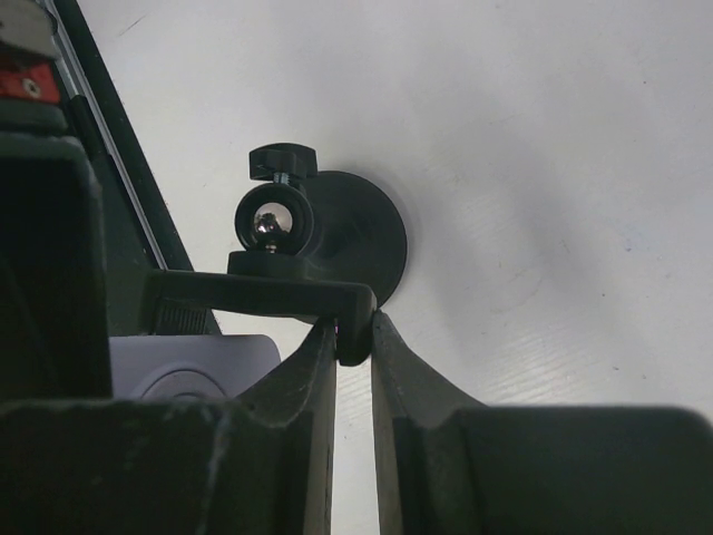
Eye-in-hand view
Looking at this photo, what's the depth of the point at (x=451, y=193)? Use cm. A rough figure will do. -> That's 31 cm.
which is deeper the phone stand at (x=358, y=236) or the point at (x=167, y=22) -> The point at (x=167, y=22), by depth.
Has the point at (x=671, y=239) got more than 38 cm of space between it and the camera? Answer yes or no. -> No
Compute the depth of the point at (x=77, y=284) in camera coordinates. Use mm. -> Approximately 74 mm.
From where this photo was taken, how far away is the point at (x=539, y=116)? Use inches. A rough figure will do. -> Depth: 11 in.
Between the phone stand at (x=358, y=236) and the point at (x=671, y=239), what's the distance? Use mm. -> 201 mm or so.
